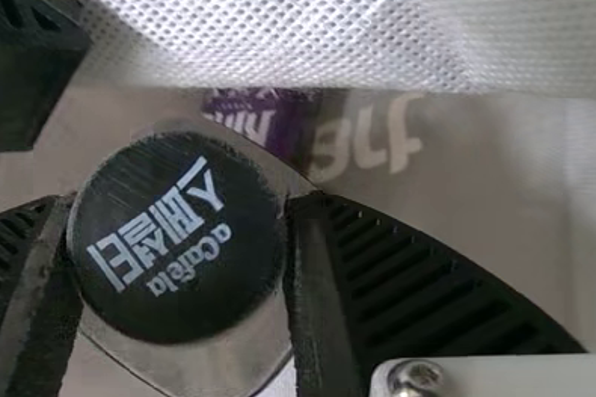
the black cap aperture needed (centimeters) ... 3.5
